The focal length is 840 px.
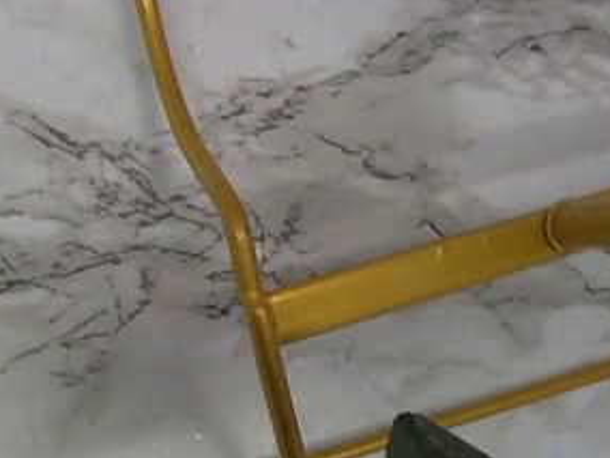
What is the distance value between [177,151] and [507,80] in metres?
0.096

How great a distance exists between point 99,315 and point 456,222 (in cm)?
10.3

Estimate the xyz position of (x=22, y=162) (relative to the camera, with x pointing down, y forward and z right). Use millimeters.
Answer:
(-17, 207, -71)

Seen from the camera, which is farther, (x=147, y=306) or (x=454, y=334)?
(x=454, y=334)

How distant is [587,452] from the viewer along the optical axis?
25.8 cm

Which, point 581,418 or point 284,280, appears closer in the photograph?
point 284,280

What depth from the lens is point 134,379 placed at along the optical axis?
0.705ft

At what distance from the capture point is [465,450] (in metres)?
0.123

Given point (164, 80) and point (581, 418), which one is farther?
point (581, 418)

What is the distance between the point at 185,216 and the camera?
22.0 cm

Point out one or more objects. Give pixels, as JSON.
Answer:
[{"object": "wine glass rack", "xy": [241, 267]}]

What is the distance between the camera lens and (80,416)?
21.0cm

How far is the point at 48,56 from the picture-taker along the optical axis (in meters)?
0.209

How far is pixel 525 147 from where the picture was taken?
0.825 feet

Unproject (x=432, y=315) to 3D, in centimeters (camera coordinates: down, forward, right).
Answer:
(2.5, 24.2, 3.5)

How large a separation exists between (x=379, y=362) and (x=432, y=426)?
103mm

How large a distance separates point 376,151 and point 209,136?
4.7 centimetres

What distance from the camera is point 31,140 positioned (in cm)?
20.8
